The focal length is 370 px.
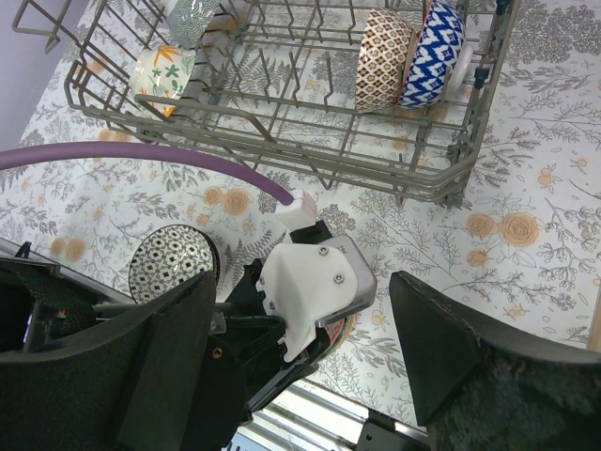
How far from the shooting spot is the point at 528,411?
0.059 metres

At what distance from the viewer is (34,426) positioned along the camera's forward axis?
55 mm

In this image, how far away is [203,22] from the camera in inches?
19.77

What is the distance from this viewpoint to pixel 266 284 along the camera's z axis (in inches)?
9.35

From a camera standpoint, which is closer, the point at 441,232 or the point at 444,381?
the point at 444,381

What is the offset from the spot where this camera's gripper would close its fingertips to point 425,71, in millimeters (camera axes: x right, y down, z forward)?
(120, -173, 208)

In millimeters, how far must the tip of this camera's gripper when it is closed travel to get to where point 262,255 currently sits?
346

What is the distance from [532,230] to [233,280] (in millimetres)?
366

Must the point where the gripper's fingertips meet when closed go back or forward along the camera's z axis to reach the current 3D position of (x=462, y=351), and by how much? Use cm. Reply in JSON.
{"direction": "back", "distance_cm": 6.9}

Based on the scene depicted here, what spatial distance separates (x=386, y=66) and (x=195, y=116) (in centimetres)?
32.0

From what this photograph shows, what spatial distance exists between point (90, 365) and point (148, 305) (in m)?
0.041

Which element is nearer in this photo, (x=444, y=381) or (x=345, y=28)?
(x=444, y=381)

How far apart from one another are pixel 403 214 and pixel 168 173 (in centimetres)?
36.1

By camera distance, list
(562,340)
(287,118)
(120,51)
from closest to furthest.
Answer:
1. (562,340)
2. (287,118)
3. (120,51)

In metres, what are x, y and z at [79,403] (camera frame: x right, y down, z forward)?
(-0.038, 0.029, 0.061)

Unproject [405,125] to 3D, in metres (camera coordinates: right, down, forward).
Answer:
(0.131, -0.135, 0.475)

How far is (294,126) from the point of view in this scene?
52.4 centimetres

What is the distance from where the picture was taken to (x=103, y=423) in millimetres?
69

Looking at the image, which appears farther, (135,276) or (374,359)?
(135,276)

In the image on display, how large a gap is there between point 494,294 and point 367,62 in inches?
11.13

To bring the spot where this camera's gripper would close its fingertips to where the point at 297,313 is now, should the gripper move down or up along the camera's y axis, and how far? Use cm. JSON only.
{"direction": "down", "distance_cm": 3.0}

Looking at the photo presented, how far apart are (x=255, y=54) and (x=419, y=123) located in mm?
300

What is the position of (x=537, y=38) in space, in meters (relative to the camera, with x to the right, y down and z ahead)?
(0.294, -0.241, 0.456)

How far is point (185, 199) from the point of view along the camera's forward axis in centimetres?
55.0

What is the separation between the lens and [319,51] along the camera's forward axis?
1.790ft

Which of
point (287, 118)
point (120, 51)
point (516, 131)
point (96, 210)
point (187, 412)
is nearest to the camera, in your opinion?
point (187, 412)

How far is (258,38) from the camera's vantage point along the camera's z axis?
0.586m
